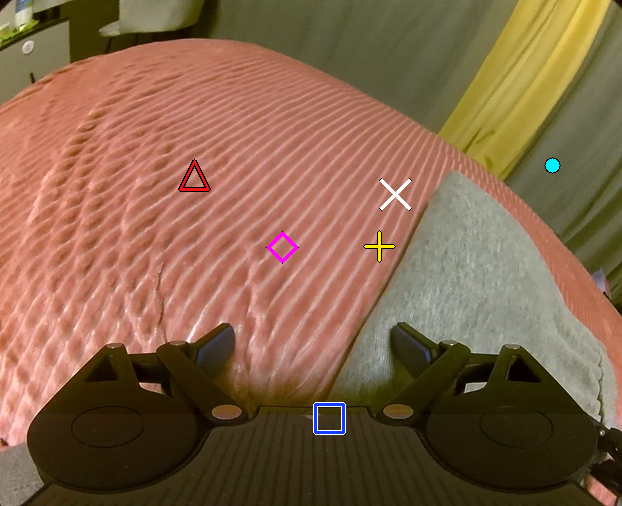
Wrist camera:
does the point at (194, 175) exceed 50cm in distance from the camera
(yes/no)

no

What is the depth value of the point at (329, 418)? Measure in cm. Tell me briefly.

Looks like 6.0cm.

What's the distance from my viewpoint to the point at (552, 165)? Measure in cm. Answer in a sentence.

I'd say 79.9cm.

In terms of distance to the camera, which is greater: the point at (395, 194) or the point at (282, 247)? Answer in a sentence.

The point at (395, 194) is more distant.

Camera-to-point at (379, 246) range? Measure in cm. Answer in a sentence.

I'd estimate 24.6cm.

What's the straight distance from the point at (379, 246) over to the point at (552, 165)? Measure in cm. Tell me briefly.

Approximately 109.3cm.

